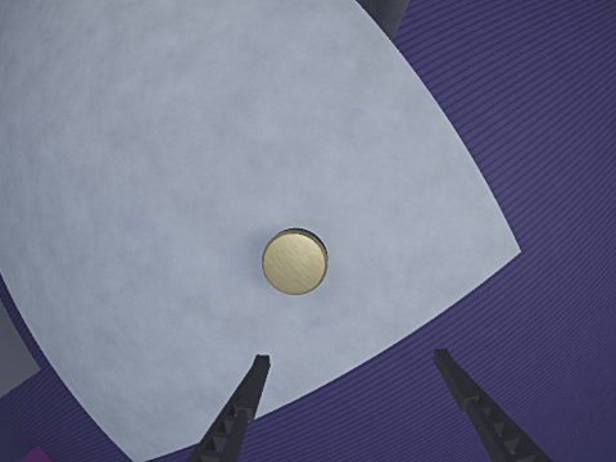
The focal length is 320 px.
Report the point-to-point distance between the can located at [295, 261] and the surface at [93, 62].
(1) 1021 mm (2) 243 mm (3) 498 mm (4) 2094 mm
Answer: (3) 498 mm
please estimate depth for the can located at [295, 261]
(1) 394 mm (2) 599 mm
Answer: (1) 394 mm
Less than 700 mm from the camera: is that where the surface at [236, 361] is?
(1) No (2) Yes
Answer: (2) Yes
which one is more distant the surface at [526, 416] or the surface at [331, 273]
(1) the surface at [331, 273] (2) the surface at [526, 416]
Answer: (2) the surface at [526, 416]
Taking 1900 mm as the threshold, is the surface at [529, 419] beyond it from the camera?
(1) No (2) Yes
Answer: (1) No
In terms of distance from the camera, by what margin does the surface at [508, 398] exceed the surface at [93, 62]?
(1) 3126 mm (2) 311 mm (3) 672 mm (4) 1449 mm
Answer: (3) 672 mm
